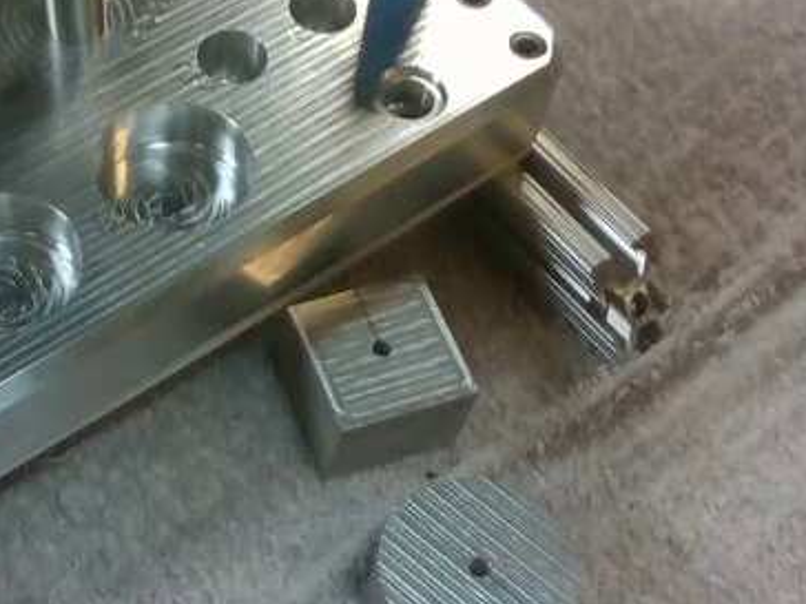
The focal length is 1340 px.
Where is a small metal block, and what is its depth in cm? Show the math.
Position in the image: (379, 383)
Edge pixels: (351, 291), (400, 457)
Apparent span = √((400 - 351)² + (457 - 291)²) = 173 px
Real span ≈ 4.6 cm
Depth = focal length · real span / apparent span = 1340 · 4.6 / 173 = 35.6 cm
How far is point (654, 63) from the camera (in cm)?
44.0
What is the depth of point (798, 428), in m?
0.378
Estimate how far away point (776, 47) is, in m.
0.444
